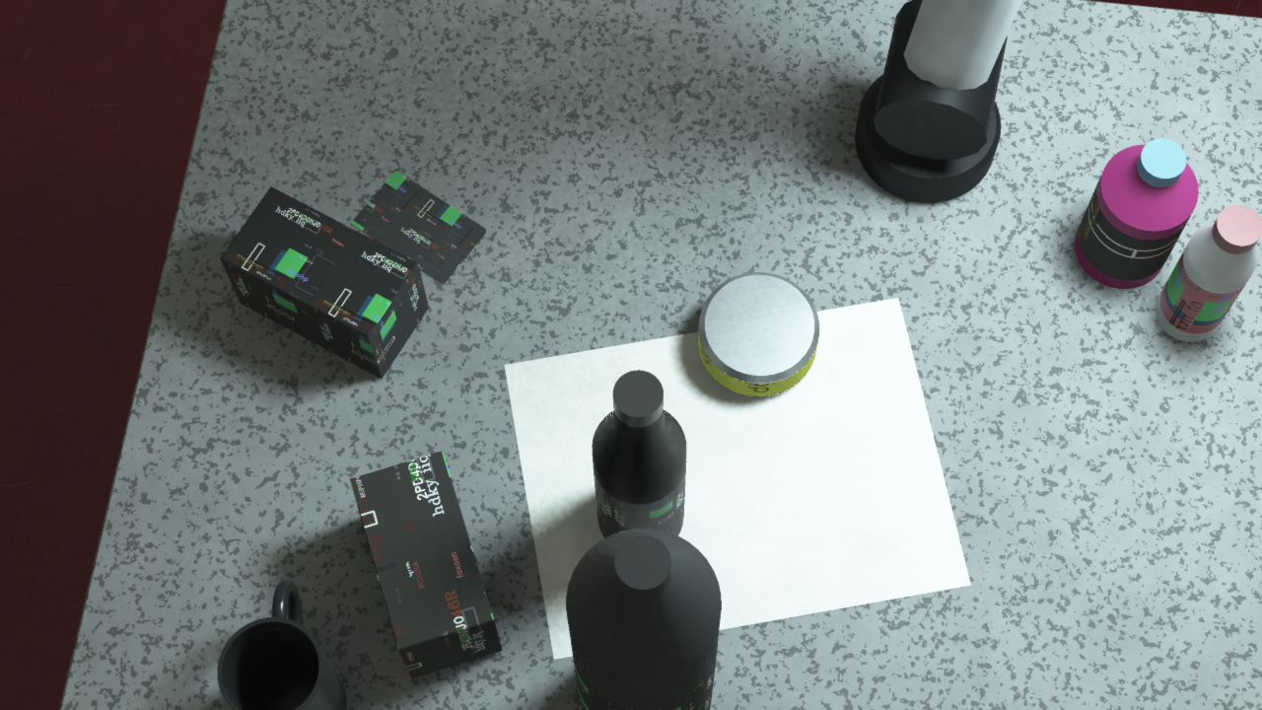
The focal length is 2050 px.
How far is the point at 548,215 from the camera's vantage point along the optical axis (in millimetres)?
1510

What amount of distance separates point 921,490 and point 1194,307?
22.7 centimetres

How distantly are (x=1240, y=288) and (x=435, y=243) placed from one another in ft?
1.87

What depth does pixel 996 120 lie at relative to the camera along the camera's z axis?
1.50m

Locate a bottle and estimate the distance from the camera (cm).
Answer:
(1136, 214), 139.0 cm

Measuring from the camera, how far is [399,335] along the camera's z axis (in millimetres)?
1450

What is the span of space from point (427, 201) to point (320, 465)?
21.7cm

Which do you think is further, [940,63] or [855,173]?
[855,173]

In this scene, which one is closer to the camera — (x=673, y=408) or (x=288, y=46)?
(x=673, y=408)

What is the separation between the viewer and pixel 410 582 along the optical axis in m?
1.32

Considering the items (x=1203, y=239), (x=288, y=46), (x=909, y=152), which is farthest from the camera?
(x=288, y=46)

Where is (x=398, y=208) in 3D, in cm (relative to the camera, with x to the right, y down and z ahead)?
(-17.1, -10.8, 151.2)

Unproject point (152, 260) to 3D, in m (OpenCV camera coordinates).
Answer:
(-0.560, -0.110, 2.400)

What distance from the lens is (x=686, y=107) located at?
1543 mm

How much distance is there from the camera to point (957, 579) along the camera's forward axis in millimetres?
1400

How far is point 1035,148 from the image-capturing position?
5.008 feet

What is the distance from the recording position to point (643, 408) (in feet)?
3.95

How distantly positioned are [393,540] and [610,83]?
0.42 meters
